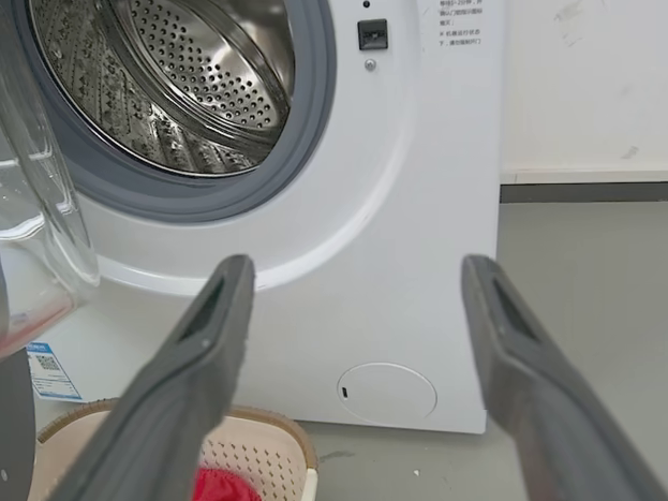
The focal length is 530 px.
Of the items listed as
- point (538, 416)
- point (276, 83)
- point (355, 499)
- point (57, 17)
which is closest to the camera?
point (538, 416)

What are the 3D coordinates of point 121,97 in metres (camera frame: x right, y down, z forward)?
(-0.324, -0.234, 0.807)

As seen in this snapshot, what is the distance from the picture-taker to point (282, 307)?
1.840ft

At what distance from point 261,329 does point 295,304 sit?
0.059 meters

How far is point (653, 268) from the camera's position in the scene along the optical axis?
0.871 metres

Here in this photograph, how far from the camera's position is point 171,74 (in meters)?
0.861

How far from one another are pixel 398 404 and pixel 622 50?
72.6 centimetres

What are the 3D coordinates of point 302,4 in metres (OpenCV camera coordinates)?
(-0.024, -0.187, 0.399)

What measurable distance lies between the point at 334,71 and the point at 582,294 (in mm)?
617

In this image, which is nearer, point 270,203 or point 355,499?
point 270,203

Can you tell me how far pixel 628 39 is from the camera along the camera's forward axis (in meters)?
0.878

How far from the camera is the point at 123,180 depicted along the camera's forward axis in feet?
1.817

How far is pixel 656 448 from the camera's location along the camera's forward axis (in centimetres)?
61.0

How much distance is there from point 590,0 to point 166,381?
3.279 ft

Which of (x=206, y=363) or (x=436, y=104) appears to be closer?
(x=206, y=363)

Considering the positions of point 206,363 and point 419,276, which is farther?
point 419,276

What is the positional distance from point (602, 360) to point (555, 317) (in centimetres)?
10.0

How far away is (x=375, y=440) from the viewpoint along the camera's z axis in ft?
2.211

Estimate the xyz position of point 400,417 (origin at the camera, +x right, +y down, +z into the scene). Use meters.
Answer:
(0.078, 0.199, 0.633)

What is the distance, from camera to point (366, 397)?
2.041ft

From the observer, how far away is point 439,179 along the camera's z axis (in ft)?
1.447

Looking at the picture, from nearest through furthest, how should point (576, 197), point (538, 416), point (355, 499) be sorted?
point (538, 416) < point (355, 499) < point (576, 197)

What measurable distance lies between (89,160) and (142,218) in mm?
82
